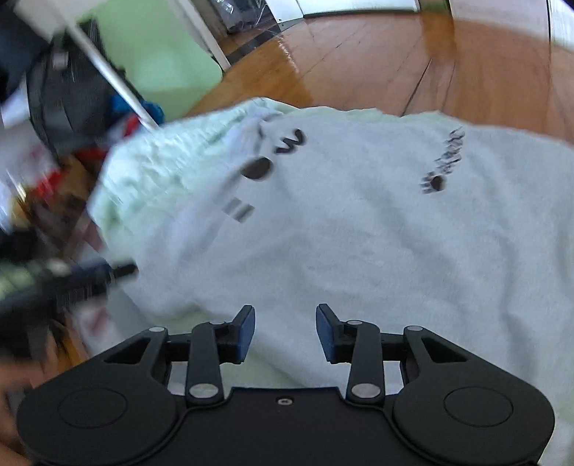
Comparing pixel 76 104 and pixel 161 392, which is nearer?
pixel 161 392

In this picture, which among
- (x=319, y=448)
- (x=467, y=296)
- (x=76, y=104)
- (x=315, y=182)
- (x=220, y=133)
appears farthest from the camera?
(x=76, y=104)

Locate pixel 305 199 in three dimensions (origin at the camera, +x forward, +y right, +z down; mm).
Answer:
(292, 19, -36)

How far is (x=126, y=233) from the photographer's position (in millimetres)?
352

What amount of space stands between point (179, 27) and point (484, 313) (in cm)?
117.8

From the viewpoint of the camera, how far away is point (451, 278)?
8.42 inches

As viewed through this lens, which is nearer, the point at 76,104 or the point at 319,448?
the point at 319,448

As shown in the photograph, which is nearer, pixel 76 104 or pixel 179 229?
pixel 179 229

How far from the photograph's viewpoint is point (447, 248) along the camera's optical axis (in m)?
0.226

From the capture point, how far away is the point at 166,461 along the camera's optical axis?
32mm

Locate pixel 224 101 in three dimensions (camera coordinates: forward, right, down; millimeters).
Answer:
(614, -154, -331)

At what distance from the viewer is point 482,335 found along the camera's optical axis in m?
0.185

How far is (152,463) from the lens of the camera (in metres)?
0.030

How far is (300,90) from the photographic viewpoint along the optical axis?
53.1 cm

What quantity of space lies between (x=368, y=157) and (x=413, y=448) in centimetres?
30.6

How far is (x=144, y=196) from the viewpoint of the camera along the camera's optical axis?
1.274 ft

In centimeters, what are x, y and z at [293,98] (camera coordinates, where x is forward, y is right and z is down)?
(51.6, 1.5, -27.9)

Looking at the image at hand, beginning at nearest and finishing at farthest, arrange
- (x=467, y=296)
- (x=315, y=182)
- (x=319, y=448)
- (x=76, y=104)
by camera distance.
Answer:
(x=319, y=448) < (x=467, y=296) < (x=315, y=182) < (x=76, y=104)

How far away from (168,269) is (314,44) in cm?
77.4

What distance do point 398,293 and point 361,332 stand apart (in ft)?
0.526

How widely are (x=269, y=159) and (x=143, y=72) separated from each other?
29.98 inches

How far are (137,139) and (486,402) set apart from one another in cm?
55.6

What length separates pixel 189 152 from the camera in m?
0.408
